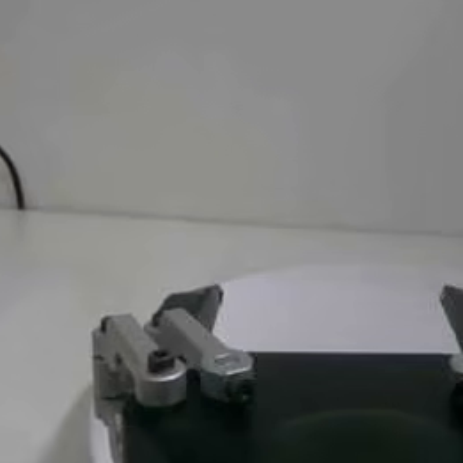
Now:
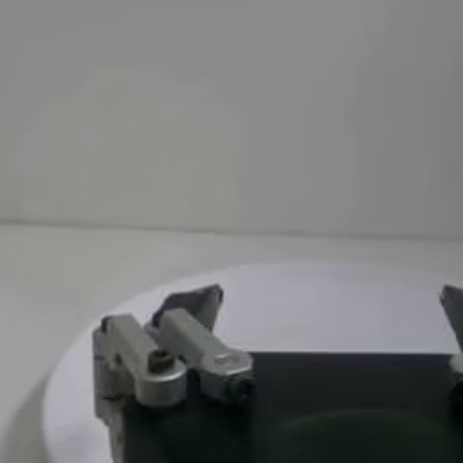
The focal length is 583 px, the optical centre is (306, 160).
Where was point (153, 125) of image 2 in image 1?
[198, 116]
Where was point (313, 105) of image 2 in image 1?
[360, 98]
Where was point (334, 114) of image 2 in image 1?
[382, 107]
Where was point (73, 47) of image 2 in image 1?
[119, 36]
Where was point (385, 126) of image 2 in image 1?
[435, 120]
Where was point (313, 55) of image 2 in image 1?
[361, 46]
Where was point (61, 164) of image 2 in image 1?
[107, 153]
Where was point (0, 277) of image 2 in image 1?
[49, 270]
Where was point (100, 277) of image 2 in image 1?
[145, 272]
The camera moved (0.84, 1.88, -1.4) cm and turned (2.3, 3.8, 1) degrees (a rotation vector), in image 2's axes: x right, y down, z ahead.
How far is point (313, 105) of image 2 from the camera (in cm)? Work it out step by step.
Match in image 1: (360, 98)
Lens distortion: small
Corrected for the turn = (360, 98) rotated by (-2.3, -3.8, -1) degrees = (320, 121)
Shift in y = 121 - 105 = 16 px
Pixels from centre = 121 - 160 = -39 px
Depth = (focal length * move down - pixels from centre * move ahead) / shift = (583 * 1.88 - (-39) * (-1.4)) / 16 = (1096.04 - 54.6) / 16 = 1041.44 / 16 = 65.1 cm
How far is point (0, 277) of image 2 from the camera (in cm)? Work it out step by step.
Match in image 1: (49, 270)
Lens distortion: small
Corrected for the turn = (49, 270) rotated by (-2.3, -3.8, -1) degrees = (1, 303)
Shift in y = 303 - 277 = 26 px
Pixels from centre = 303 - 160 = 143 px
Depth = (focal length * move down - pixels from centre * move ahead) / shift = (583 * 1.88 - 143 * (-1.4)) / 26 = (1096.04 - (-200.2)) / 26 = 1296.24 / 26 = 49.9 cm
